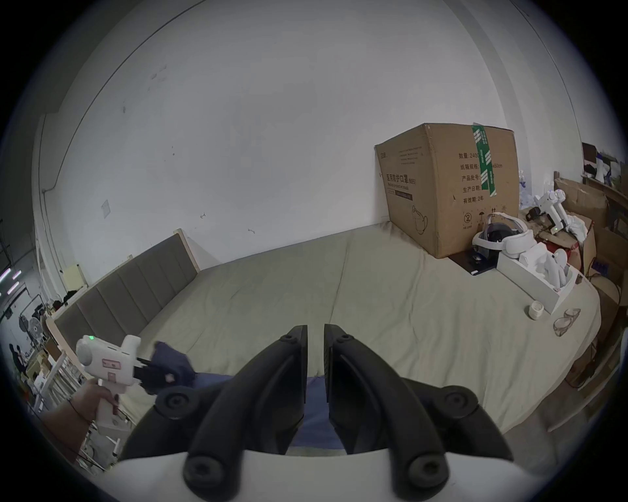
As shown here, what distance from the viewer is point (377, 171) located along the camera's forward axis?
3.493 ft

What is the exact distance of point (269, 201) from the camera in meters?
1.158

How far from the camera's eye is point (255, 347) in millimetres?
471

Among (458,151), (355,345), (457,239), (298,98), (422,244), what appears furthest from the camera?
(298,98)

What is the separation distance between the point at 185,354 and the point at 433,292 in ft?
2.764

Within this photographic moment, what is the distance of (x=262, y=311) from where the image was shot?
24.70 inches

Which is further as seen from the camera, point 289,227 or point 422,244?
point 289,227

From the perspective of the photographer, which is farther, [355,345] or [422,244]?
[422,244]

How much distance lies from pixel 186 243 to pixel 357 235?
50.95 inches

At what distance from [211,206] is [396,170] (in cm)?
120.0

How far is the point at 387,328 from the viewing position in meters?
0.420

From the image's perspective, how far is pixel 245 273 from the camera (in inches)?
39.68

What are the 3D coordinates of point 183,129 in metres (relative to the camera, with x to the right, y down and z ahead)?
(-0.953, -0.889, 0.944)

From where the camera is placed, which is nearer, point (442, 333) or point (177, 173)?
point (442, 333)

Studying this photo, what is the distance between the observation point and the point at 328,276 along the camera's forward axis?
734 millimetres

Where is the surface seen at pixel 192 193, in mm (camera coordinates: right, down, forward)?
(-892, -421, 1136)

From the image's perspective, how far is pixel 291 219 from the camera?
1.203 meters

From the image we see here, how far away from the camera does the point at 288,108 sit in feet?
3.027

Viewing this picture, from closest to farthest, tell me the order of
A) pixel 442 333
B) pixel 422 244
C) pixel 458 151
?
pixel 442 333
pixel 458 151
pixel 422 244

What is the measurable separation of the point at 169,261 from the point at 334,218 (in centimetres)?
118.9

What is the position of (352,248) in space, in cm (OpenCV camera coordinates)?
(19.4, -1.2, 92.2)

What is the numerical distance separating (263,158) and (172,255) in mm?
933

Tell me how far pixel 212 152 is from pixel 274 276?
3.117 ft
